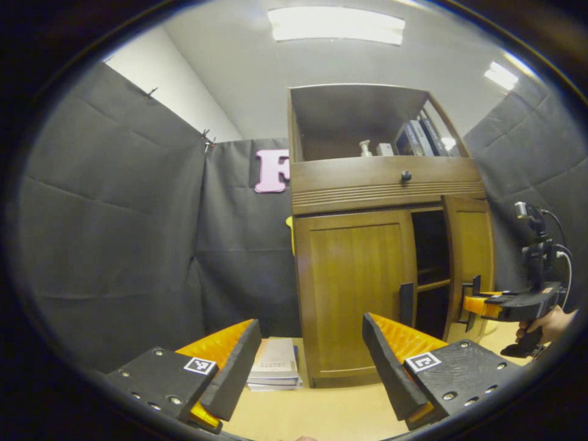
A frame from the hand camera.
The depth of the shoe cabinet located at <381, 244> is 0.174 m.
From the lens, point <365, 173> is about 0.191 m away.
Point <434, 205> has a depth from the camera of 0.176 m.
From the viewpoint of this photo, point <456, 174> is 0.174 m away.
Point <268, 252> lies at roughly 0.464 m from the camera.
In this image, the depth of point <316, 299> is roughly 0.173 m.
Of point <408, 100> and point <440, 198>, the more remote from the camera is point <408, 100>.
